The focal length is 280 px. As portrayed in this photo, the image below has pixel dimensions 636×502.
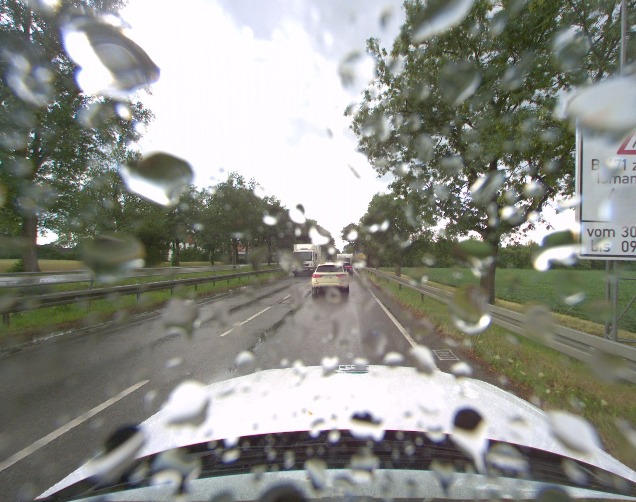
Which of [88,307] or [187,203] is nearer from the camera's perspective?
[88,307]

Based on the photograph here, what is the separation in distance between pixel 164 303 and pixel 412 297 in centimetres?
912

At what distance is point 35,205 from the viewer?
21874 mm

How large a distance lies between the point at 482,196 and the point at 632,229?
807 cm

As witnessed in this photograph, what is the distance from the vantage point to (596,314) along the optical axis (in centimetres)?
1269

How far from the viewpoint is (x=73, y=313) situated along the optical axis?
333 inches

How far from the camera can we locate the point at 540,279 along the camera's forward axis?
118 ft

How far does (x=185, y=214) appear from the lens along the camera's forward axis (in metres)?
44.7

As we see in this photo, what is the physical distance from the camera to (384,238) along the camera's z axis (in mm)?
28237

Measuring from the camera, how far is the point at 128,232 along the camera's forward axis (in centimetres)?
3606

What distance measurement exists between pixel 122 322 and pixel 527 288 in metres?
30.1

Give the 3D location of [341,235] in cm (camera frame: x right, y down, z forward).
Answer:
(608, -379, 6971)

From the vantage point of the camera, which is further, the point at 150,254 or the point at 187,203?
the point at 187,203

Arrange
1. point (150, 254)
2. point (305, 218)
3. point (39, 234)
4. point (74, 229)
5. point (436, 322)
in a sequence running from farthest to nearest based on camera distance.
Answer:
point (305, 218), point (150, 254), point (74, 229), point (39, 234), point (436, 322)

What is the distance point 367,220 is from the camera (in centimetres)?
2935

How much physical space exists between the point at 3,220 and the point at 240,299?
68.8 feet

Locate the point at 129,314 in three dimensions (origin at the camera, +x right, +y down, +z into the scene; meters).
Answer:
(-5.57, 1.87, 8.87)

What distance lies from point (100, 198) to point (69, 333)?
29.4 meters

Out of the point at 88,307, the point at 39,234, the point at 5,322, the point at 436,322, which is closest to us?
the point at 436,322

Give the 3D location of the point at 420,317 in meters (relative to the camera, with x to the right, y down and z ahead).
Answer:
(2.68, 1.70, 7.02)

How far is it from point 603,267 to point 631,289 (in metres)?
32.0

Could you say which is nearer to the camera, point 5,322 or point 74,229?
point 5,322

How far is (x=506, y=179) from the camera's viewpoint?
6609mm
